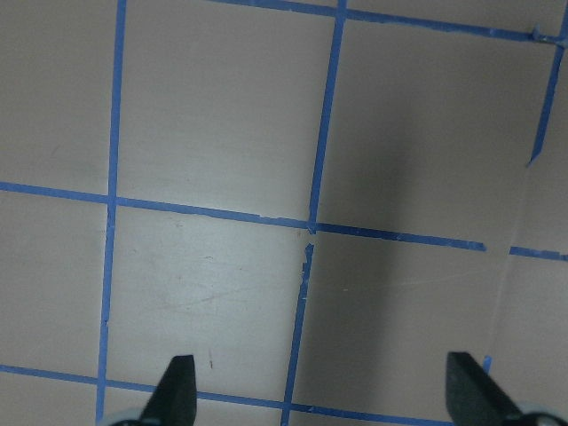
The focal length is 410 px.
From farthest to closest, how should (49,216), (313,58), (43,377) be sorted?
(43,377), (49,216), (313,58)

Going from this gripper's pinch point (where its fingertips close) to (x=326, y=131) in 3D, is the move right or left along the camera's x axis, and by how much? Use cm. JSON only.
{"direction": "right", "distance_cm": 3.3}

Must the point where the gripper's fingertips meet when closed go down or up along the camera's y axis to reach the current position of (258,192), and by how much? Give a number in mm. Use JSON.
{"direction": "up", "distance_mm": 84}

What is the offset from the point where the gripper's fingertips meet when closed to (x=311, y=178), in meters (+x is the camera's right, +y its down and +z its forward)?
(0.017, -0.100, 0.322)

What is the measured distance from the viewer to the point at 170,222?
49.5 centimetres

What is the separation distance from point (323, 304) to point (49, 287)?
0.34 m

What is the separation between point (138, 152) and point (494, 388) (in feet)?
1.47

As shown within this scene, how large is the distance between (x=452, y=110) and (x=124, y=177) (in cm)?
38.6

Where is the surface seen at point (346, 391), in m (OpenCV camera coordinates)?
(0.077, 0.227, 0.526)

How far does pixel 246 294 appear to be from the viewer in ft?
1.67

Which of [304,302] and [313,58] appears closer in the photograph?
[313,58]

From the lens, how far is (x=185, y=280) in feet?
1.66

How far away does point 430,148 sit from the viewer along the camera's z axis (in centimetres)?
47.2

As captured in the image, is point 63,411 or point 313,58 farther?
point 63,411

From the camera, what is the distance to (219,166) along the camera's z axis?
48.2cm

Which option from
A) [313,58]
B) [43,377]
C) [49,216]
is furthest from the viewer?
[43,377]

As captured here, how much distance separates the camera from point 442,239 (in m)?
0.49

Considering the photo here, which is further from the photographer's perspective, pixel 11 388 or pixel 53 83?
pixel 11 388

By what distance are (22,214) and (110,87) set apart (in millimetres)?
189

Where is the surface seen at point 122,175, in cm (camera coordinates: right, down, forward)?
(-19.3, -4.7, 48.7)

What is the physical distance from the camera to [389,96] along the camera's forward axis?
0.46 meters

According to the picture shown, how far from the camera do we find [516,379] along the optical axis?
51.8cm

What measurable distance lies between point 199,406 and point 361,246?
0.972 ft

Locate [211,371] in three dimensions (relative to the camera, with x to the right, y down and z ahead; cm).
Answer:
(-9.5, 20.0, 52.6)

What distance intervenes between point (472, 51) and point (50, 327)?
603mm

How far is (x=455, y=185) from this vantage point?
1.569 ft

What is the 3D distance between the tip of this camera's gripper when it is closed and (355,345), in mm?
378
